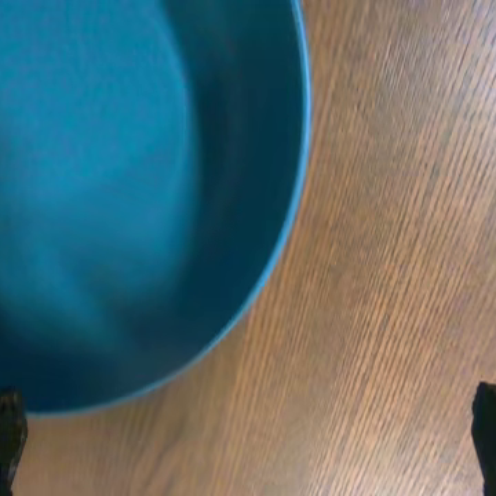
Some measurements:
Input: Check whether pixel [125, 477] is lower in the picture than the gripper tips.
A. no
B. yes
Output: B.
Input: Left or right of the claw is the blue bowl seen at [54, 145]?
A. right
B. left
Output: B.
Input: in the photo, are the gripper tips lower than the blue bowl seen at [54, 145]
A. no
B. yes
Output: B.
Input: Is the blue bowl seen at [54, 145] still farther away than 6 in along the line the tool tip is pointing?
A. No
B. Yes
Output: A.
